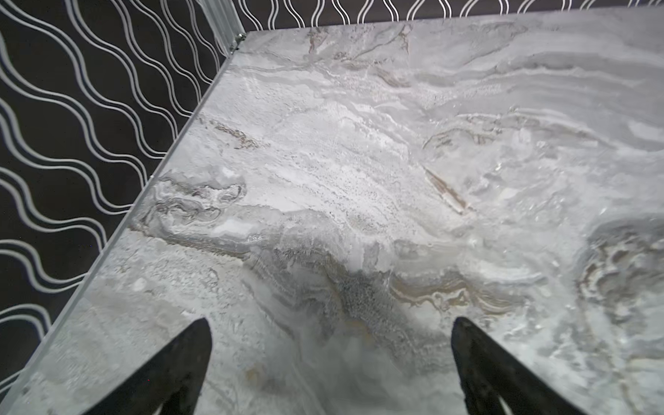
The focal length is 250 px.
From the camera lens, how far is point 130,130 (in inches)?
11.74

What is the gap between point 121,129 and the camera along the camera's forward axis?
11.37 inches

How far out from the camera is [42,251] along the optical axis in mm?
231

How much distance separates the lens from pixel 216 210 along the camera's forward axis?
232 millimetres

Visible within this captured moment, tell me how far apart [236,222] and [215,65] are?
35.5 cm

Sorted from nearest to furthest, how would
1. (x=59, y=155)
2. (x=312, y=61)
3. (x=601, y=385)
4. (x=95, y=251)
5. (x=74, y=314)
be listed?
(x=601, y=385) < (x=74, y=314) < (x=59, y=155) < (x=95, y=251) < (x=312, y=61)

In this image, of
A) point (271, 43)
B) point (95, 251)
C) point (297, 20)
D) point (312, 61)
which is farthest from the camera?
point (297, 20)

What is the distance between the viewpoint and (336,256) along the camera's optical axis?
0.194 meters

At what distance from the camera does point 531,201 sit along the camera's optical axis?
0.638 feet

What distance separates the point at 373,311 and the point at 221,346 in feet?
0.347

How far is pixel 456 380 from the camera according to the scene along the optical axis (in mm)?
147

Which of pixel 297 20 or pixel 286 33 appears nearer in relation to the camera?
pixel 286 33

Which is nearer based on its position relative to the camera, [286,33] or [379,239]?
[379,239]

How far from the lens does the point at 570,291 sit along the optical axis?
161 mm

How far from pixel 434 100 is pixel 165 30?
372mm

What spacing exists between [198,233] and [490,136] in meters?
0.282

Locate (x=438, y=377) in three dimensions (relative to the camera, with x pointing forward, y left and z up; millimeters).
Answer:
(149, -62, -92)

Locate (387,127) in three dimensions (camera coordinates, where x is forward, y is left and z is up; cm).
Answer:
(25.7, -5.8, 7.9)

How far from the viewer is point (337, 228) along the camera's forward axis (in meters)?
0.206

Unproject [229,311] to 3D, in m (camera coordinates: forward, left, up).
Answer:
(0.185, 0.075, -0.070)

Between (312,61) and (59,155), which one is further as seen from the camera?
(312,61)

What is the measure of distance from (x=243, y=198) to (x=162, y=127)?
20.7 centimetres
